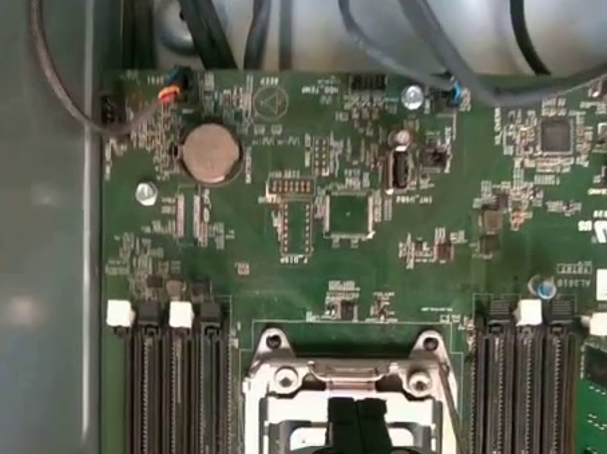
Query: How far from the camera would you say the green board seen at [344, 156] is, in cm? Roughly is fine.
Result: 19
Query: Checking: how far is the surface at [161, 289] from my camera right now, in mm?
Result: 193
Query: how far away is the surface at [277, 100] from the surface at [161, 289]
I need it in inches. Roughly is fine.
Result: 3
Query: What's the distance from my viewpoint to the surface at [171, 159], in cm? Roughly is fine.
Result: 19
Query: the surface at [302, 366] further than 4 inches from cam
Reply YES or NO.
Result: YES
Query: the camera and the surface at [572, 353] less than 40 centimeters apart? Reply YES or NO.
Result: YES
